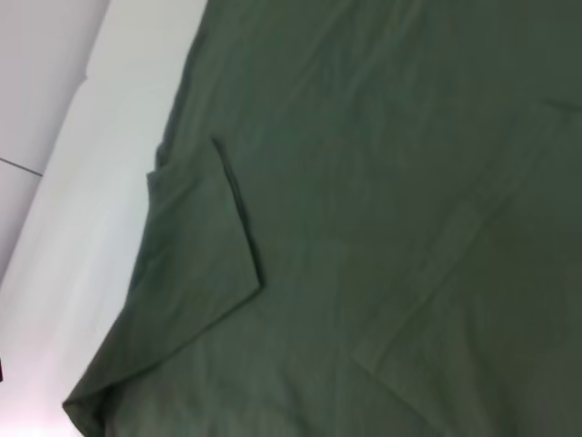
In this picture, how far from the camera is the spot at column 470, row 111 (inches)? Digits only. 13.4
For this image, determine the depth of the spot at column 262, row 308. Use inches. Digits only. 16.0
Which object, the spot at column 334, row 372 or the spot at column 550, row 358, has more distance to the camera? spot at column 334, row 372
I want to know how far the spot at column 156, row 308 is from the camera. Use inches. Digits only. 19.3
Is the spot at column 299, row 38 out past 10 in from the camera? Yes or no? yes
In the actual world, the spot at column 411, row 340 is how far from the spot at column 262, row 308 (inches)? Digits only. 5.1
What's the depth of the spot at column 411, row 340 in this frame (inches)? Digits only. 12.4
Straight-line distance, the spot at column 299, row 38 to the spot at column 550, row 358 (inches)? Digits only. 13.4
